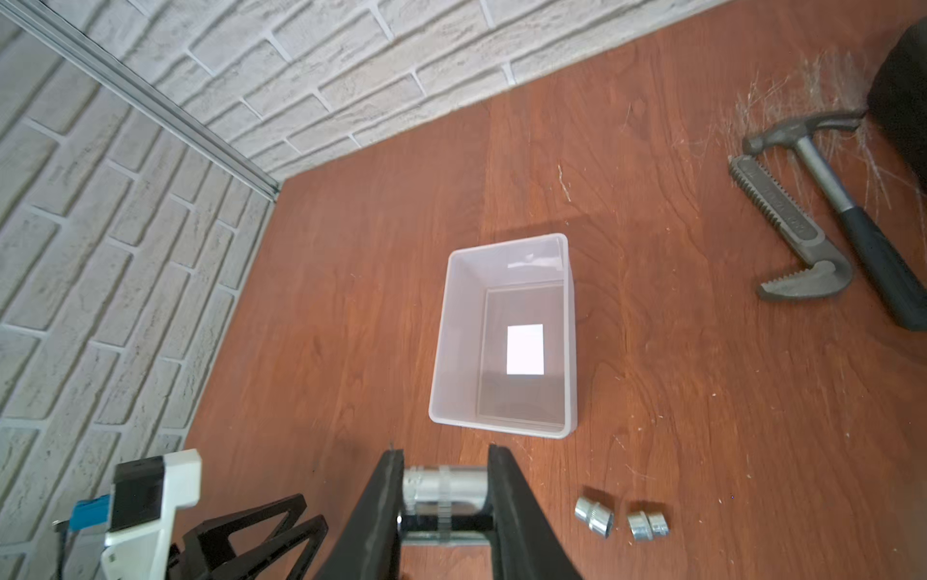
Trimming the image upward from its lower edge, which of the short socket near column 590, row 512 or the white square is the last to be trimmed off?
The white square.
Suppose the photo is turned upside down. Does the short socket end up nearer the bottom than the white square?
No.
